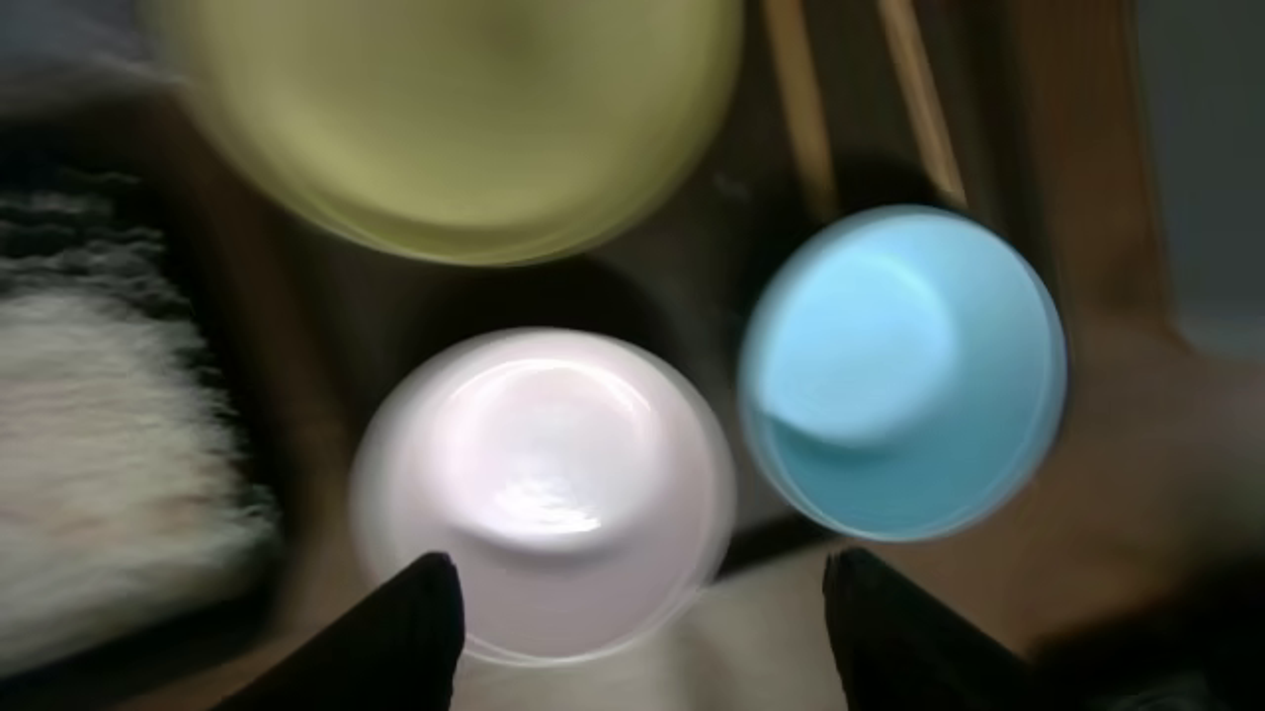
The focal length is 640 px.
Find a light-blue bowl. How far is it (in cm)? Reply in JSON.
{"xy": [902, 378], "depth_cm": 28.0}
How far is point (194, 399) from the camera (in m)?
0.245
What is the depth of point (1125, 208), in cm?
28.8
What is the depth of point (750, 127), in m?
0.259
